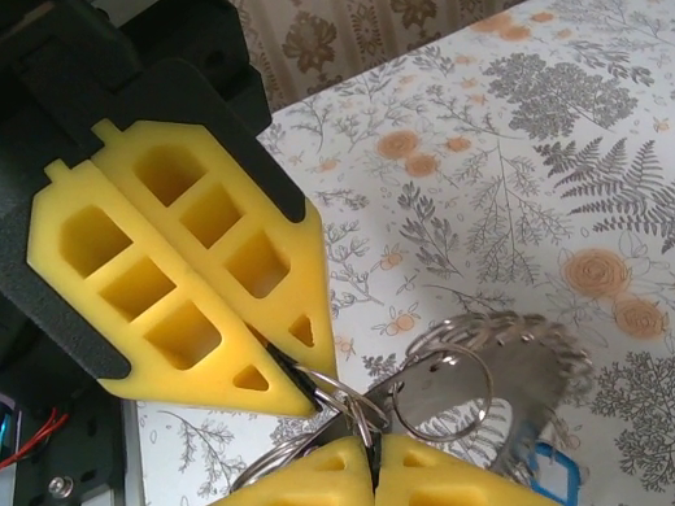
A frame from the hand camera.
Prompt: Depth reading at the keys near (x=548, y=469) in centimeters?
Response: 25.3 cm

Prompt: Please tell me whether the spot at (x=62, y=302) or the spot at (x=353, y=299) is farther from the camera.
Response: The spot at (x=353, y=299)

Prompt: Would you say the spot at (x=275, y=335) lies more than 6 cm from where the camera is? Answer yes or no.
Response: Yes

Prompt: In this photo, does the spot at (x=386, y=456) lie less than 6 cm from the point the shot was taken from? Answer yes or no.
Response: No

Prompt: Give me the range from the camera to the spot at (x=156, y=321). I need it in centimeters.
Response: 9.3 cm

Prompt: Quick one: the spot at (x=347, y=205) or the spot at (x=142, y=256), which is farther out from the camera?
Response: The spot at (x=347, y=205)

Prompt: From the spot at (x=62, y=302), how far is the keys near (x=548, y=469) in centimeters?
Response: 24.9 cm

